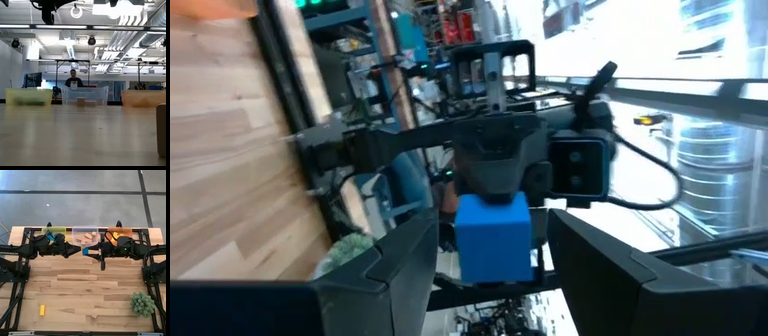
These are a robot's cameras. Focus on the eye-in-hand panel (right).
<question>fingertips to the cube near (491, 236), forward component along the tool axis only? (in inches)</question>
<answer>Approximately 0.3 in.</answer>
